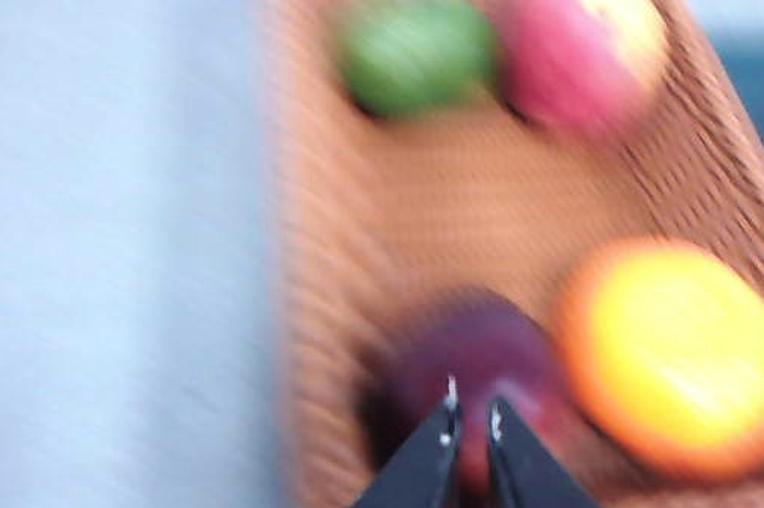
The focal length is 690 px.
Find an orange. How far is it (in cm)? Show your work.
Position in the image: (681, 361)
Opposite edges: (606, 432), (750, 287)
Size in pixels = √((750 − 606)² + (432 − 287)²) = 204 px
Actual size ≈ 7.3 cm
Depth = focal length × actual size ÷ size in pixels = 690 × 7.3 ÷ 204 = 24.7 cm
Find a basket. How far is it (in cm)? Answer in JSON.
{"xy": [404, 210], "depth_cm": 32.1}
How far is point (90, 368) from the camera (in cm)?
27.0
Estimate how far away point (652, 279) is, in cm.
25.0
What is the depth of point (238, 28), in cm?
39.8
